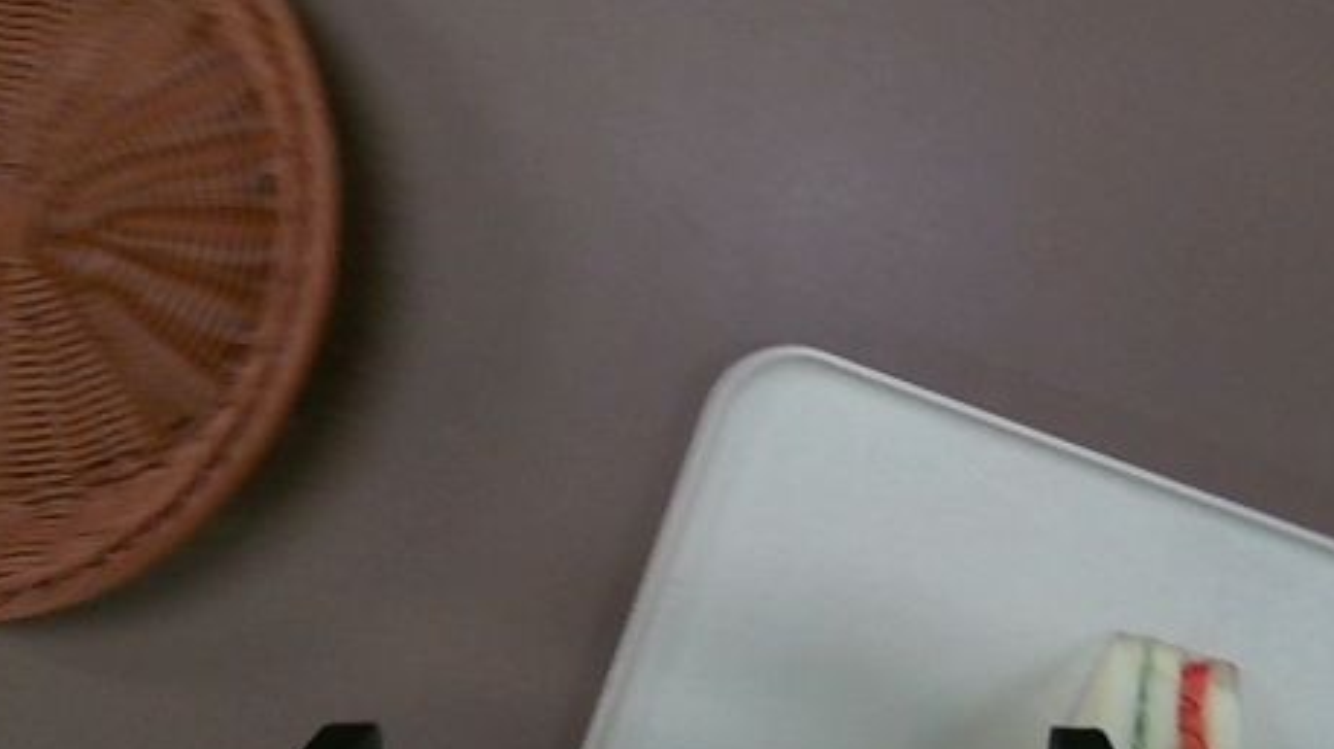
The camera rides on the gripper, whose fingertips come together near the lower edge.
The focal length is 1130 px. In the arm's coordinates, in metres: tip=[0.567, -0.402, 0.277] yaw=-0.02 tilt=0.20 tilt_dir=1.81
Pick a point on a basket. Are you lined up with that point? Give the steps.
Basket: pixel (45, 208)
Where the gripper would land: (811, 537)
Error right in the image ≈ -0.295 m
Error up in the image ≈ 0.130 m
Image right, in the arm's axes = (cos(yaw), sin(yaw)) = (cos(-0.02), sin(-0.02)) = (1.000, -0.020)
Image up, in the arm's axes = (-sin(yaw), cos(yaw)) = (0.020, 1.000)
Move = error right · image right + error up · image up = -0.295 · (1.000, -0.020) + 0.130 · (0.020, 1.000) = (-0.292, 0.136) m
New position = tip + move = (0.567, -0.402) + (-0.292, 0.136) = (0.275, -0.266) m
Distance to move = √((-0.292)² + 0.136²) = 0.322 m
Lined up (within 0.02 m)? 0.322 ≥ 0.02, so no
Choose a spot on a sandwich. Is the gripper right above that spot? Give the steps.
Sandwich: pixel (1166, 730)
Where the gripper would land: (811, 537)
Error right in the image ≈ 0.127 m
Error up in the image ≈ -0.066 m
Image right, in the arm's axes = (cos(yaw), sin(yaw)) = (cos(-0.02), sin(-0.02)) = (1.000, -0.020)
Image up, in the arm's axes = (-sin(yaw), cos(yaw)) = (0.020, 1.000)
Move = error right · image right + error up · image up = 0.127 · (1.000, -0.020) + (-0.066) · (0.020, 1.000) = (0.126, -0.069) m
New position = tip + move = (0.567, -0.402) + (0.126, -0.069) = (0.693, -0.471) m
Distance to move = √(0.126² + (-0.069)²) = 0.144 m
Lined up (within 0.02 m)? 0.144 ≥ 0.02, so no
